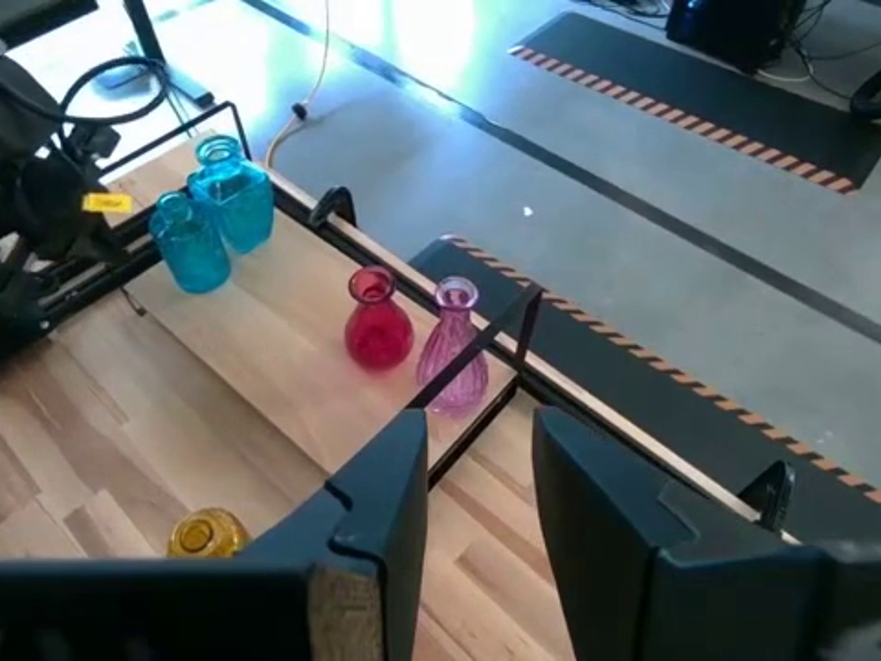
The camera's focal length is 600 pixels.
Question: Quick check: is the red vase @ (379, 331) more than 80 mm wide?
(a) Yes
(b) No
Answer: b

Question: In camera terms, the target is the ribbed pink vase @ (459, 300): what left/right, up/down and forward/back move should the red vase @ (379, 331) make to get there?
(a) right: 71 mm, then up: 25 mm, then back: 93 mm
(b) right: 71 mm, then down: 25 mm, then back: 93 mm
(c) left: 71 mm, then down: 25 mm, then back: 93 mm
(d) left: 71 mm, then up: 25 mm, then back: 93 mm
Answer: a

